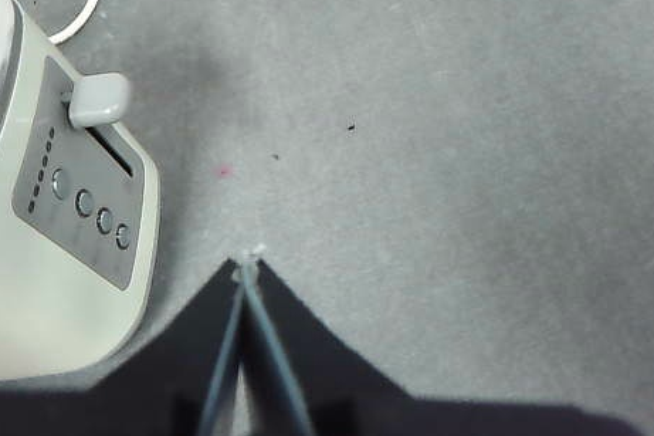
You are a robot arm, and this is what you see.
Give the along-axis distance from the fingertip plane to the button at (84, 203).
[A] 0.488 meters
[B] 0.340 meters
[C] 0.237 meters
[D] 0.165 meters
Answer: [D]
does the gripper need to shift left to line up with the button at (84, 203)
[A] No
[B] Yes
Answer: [B]
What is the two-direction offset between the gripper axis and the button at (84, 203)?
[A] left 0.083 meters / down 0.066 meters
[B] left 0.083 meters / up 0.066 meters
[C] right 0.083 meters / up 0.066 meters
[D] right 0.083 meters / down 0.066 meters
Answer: [A]
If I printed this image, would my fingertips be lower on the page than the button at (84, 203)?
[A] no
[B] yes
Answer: [B]
